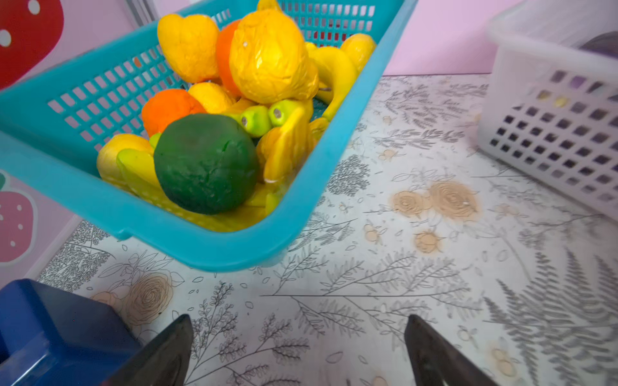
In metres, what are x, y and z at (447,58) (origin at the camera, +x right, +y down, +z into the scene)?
(0.247, -0.226, 0.360)

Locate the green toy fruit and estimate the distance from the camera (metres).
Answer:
(206, 164), 0.127 metres

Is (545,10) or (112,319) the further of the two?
(545,10)

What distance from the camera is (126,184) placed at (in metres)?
0.184

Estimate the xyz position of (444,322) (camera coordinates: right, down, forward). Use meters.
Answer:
(0.100, 0.078, 0.149)

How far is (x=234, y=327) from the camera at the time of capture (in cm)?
15.7

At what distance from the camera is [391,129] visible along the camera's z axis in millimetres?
273

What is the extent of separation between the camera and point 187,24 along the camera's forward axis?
0.714 ft

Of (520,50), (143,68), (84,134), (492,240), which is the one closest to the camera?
(520,50)

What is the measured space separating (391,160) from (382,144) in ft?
0.083

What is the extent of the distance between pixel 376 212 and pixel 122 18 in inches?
17.94

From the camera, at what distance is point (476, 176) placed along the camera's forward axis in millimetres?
219

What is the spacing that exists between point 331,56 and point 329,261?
0.709ft

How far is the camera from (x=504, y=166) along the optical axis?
0.731 ft

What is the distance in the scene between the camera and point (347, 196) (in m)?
0.218

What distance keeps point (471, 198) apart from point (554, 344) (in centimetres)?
11.0

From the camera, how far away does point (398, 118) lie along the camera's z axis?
28.4 centimetres
